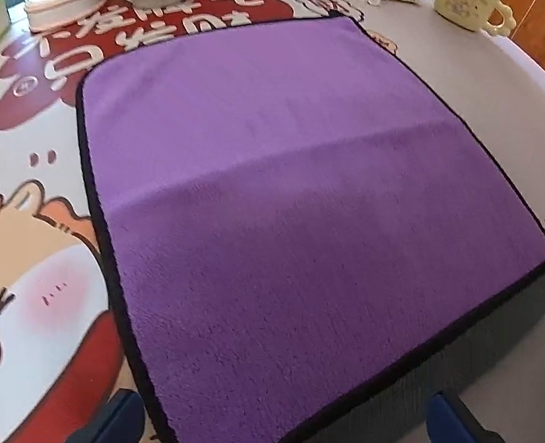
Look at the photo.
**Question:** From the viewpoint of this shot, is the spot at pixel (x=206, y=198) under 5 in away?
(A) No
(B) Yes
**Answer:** A

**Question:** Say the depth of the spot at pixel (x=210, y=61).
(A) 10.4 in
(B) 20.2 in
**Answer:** A

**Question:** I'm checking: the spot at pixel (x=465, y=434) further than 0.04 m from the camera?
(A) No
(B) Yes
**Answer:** B

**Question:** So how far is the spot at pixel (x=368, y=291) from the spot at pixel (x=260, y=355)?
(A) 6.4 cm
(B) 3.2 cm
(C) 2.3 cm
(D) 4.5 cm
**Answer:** A

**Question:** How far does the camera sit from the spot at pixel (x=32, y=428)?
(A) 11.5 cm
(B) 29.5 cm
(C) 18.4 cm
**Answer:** A

